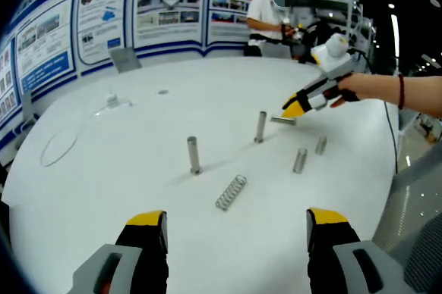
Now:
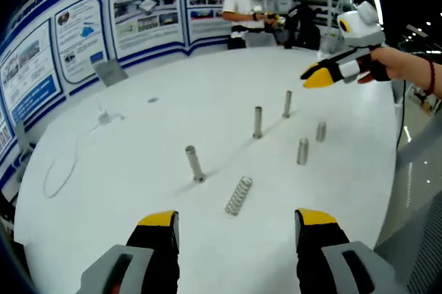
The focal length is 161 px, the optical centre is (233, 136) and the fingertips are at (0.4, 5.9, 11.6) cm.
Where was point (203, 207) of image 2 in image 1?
[196, 199]
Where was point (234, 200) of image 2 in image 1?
[226, 196]
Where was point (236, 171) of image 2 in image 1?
[232, 169]
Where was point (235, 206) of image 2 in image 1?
[226, 202]
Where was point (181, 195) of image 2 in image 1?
[176, 184]
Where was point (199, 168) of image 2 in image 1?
[197, 161]
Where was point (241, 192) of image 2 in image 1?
[234, 190]
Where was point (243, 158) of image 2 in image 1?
[241, 159]
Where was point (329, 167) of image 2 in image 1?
[324, 179]
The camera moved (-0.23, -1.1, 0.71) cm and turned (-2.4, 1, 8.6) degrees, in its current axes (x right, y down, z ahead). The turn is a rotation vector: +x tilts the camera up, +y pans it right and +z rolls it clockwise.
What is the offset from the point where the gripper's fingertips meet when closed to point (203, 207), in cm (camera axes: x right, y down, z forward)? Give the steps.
In image 1: (196, 199)
Lens distortion: too large to triangulate
Estimated depth ≈ 18.1 cm
Right of the camera ≈ -3.6 cm
Down from the camera ≈ 8.7 cm
Offset = (right, down, depth) − fingertips = (-3.6, 8.7, 18.1) − (0.4, 5.9, 11.6) = (-4.0, 2.8, 6.5) cm
If I closed now, would that point be between the fingertips? no
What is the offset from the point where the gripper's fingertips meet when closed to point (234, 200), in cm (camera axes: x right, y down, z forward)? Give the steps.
In image 1: (226, 196)
Lens distortion: too large to triangulate
Estimated depth ≈ 18.0 cm
Right of the camera ≈ 0.1 cm
Down from the camera ≈ 7.6 cm
Offset = (right, down, depth) − fingertips = (0.1, 7.6, 18.0) − (0.4, 5.9, 11.6) = (-0.3, 1.7, 6.4) cm
If I closed now, would that point be between the fingertips? no
